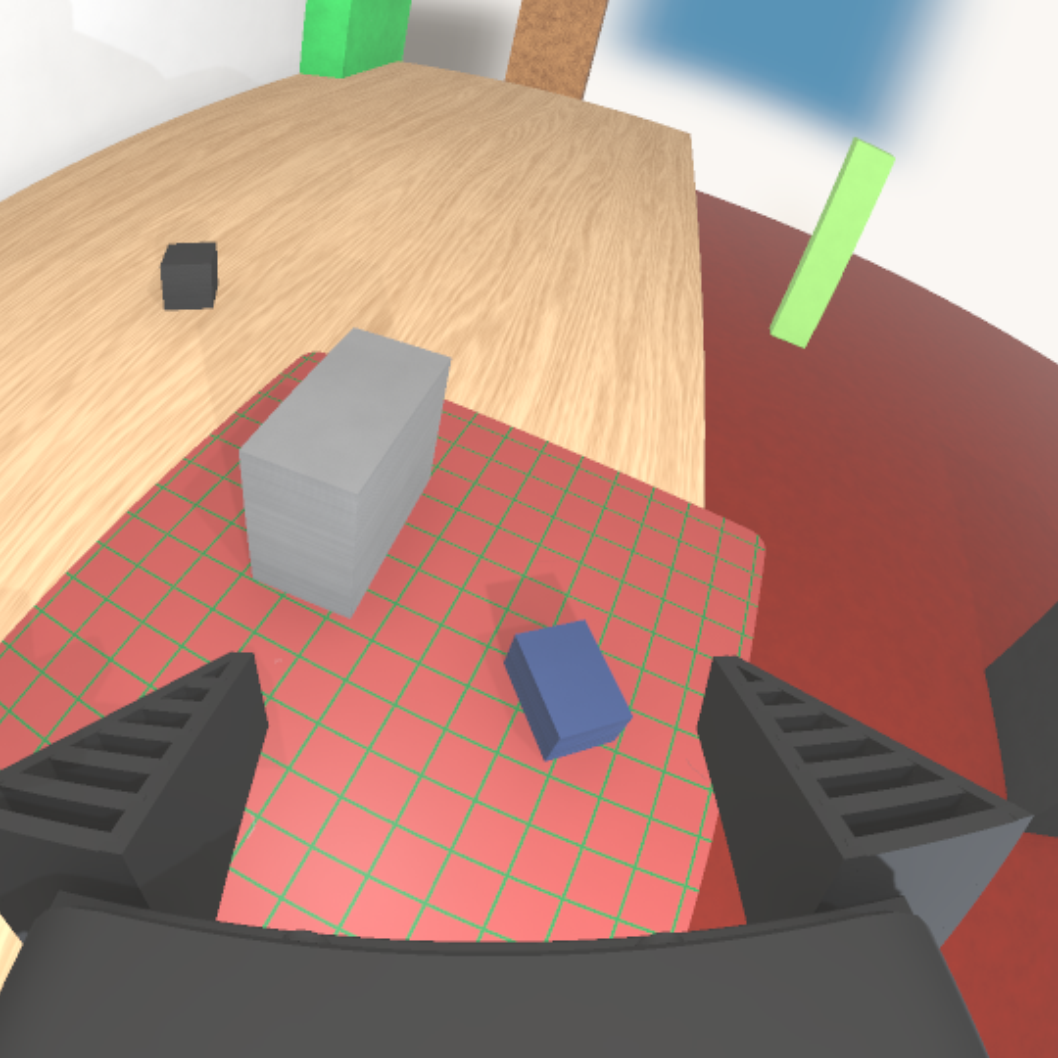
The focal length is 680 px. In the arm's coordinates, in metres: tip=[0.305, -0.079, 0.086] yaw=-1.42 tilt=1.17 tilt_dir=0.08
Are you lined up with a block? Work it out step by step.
Block: pixel (565, 688)
Spot straight below the gripper: (400, 902)
Offset right in the picture ≈ 0.065 m
Offset up in the picture ≈ 0.093 m
Picture right, in the arm's axes = (cos(yaw), sin(yaw)) = (cos(-1.42), sin(-1.42)) = (0.150, -0.989)
Picture up, in the arm's axes = (-sin(yaw), cos(yaw)) = (0.989, 0.150)
Move = offset right × picture right + offset up × picture up = 0.065 × (0.150, -0.989) + 0.093 × (0.989, 0.150) = (0.102, -0.050) m
New position = tip + move = (0.305, -0.079) + (0.102, -0.050) = (0.407, -0.129) m
Length of the move = √(0.102² + (-0.050)²) = 0.114 m
Lined up (within 0.02 m)? 0.114 ≥ 0.02, so no
